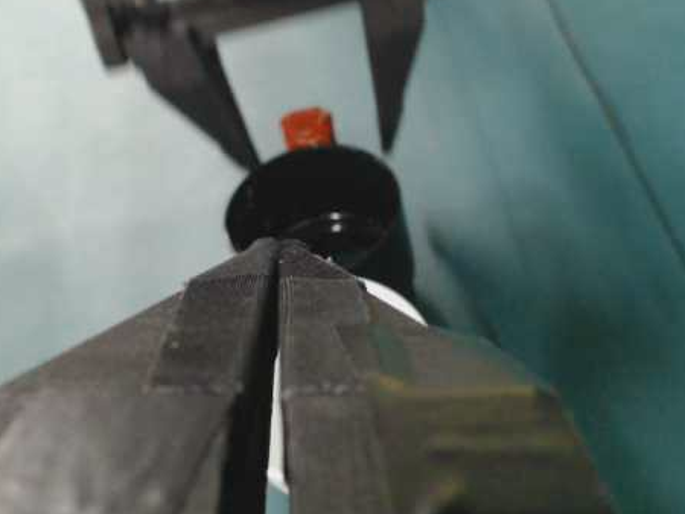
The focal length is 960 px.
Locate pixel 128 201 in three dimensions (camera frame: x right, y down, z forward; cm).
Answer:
(-11.2, -2.9, 49.8)

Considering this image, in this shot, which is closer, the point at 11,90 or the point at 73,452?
the point at 73,452

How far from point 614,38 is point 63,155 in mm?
307

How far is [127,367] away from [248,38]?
0.52m

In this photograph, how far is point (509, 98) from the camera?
1.615ft

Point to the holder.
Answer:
[314,201]

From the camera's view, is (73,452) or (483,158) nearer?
(73,452)

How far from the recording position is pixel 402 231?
39.1 cm

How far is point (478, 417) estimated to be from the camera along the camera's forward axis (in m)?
0.07

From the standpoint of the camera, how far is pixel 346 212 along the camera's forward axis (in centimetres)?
41.7

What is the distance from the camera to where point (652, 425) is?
356mm

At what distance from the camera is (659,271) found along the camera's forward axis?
402 mm

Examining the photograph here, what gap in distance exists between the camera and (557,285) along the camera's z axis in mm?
407

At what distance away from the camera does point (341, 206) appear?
415 millimetres

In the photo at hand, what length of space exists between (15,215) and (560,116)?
0.29 m

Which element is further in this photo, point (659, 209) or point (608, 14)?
point (608, 14)

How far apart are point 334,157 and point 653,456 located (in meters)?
0.17

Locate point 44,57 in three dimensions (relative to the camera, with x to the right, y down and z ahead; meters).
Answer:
(-0.190, -0.128, 0.605)
